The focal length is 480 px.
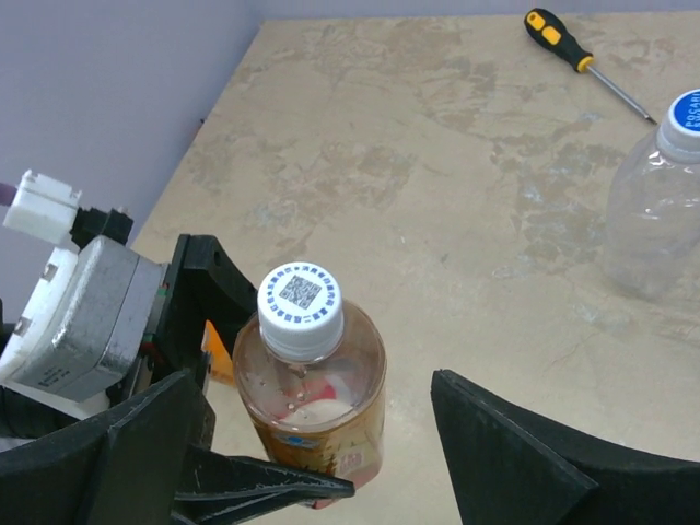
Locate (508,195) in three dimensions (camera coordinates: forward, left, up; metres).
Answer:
(0.505, -0.163, 0.070)

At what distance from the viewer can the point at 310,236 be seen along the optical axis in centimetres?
58.6

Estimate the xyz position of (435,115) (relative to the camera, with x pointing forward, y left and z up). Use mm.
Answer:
(585, -103, 178)

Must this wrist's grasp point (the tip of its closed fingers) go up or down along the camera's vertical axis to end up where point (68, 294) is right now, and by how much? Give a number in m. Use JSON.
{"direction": "up", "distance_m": 0.028}

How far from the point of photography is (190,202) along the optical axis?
27.71 inches

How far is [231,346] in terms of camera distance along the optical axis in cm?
26.6

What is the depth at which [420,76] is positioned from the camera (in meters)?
0.622

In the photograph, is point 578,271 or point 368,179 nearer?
point 578,271

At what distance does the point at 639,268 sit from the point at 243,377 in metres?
0.316

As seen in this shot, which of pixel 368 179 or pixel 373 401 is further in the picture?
pixel 368 179

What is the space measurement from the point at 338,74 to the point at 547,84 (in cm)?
28.7

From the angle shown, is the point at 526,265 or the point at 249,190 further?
the point at 249,190

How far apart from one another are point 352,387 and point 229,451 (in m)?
0.381

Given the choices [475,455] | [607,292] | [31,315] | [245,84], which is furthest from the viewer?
[245,84]

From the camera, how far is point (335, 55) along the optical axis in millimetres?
707

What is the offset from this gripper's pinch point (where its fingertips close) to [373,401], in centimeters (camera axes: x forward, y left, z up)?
(5.0, -2.1, -1.9)

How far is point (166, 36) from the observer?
70.8cm

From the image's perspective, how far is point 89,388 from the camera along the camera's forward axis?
0.141 m

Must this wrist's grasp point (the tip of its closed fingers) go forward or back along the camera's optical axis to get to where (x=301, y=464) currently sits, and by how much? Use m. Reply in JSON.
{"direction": "forward", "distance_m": 0.074}

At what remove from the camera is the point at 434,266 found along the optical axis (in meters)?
0.505

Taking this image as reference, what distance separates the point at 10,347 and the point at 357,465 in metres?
0.169

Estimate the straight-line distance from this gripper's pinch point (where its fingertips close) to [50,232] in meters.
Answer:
0.099

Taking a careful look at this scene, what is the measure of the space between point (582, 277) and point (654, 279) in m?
0.066

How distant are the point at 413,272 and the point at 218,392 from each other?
0.871 ft

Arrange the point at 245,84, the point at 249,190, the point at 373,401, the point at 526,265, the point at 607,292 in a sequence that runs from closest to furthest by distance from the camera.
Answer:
the point at 373,401, the point at 607,292, the point at 526,265, the point at 249,190, the point at 245,84

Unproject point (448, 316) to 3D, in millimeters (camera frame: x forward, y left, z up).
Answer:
(477, -97, -54)

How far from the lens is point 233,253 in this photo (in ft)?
2.056
